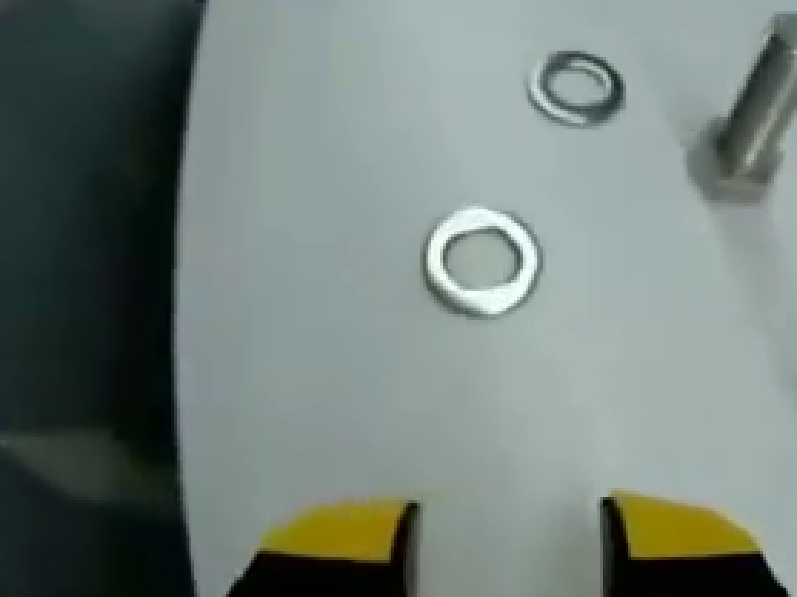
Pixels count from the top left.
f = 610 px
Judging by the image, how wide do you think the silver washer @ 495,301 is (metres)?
About 0.036 metres.

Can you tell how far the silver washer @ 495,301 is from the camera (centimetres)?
Close to 17.9 centimetres.

